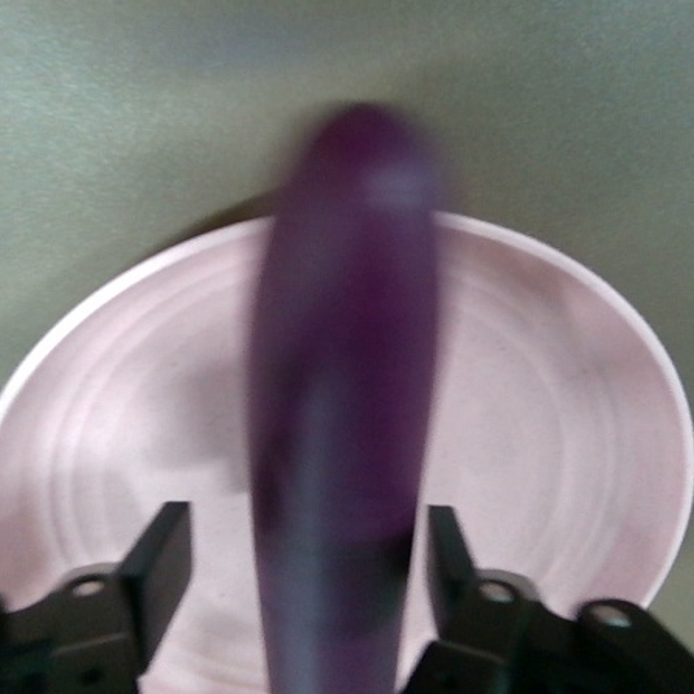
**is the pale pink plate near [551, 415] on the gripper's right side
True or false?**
true

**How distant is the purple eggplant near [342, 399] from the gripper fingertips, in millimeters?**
Straight-line range from the fingertips to the purple eggplant near [342, 399]: 55 mm.

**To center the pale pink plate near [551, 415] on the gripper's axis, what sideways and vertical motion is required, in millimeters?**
To center the pale pink plate near [551, 415] on the tool axis, the gripper moves 72 mm right and 35 mm up.

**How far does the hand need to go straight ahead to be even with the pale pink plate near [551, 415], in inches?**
Projected onto the approach axis, the distance from the fingertips to the pale pink plate near [551, 415] comes to 0.7 in.

